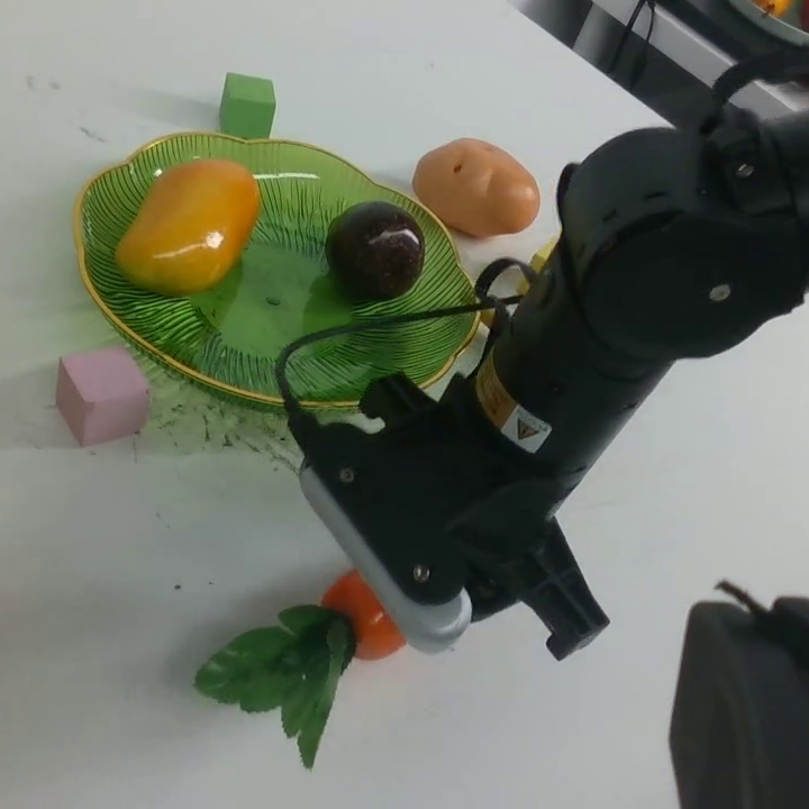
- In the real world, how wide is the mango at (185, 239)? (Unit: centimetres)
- 6.3 cm
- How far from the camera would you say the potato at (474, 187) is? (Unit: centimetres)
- 70.7 cm
